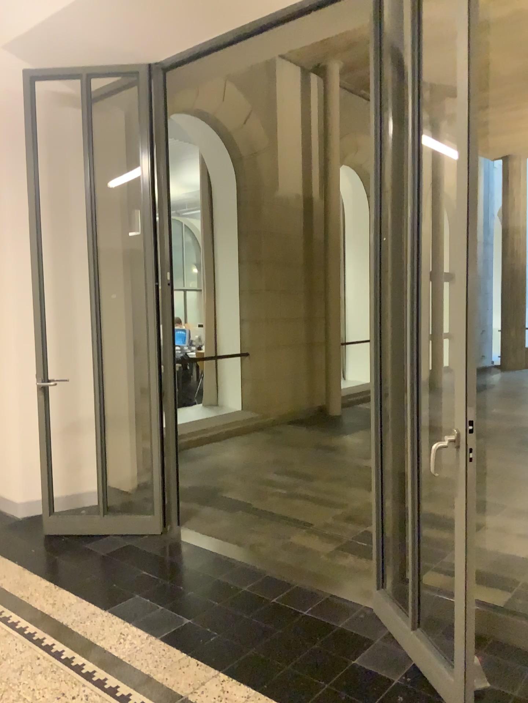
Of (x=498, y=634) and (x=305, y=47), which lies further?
(x=305, y=47)

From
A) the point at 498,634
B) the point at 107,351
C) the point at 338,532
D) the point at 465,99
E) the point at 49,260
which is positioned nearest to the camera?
the point at 465,99

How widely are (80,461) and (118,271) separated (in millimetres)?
1515

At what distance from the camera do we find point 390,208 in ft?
9.46

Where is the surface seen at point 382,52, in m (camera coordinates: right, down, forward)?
(0.53, -1.29, 2.58)

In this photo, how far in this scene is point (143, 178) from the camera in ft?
12.5

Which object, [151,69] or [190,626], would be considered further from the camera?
[151,69]

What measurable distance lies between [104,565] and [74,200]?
2.63m

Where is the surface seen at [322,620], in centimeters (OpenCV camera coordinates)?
(28, 132, 278)

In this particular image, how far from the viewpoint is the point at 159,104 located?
3771 mm

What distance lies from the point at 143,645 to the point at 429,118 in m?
2.52

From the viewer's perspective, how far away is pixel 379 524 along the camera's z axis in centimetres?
304

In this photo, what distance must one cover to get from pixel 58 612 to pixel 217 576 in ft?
2.76

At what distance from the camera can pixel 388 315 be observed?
2900 mm

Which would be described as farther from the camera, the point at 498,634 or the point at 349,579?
the point at 349,579

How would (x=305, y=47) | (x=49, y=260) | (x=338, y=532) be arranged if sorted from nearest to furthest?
1. (x=305, y=47)
2. (x=338, y=532)
3. (x=49, y=260)

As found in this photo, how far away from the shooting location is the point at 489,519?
3977mm

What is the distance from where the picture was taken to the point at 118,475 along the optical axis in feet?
15.3

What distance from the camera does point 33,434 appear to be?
4.45 metres

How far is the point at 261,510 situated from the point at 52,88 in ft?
11.4

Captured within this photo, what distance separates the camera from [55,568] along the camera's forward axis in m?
3.39

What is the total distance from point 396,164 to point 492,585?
2.21 meters

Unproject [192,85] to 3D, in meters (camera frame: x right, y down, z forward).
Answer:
(-0.50, -1.83, 4.14)
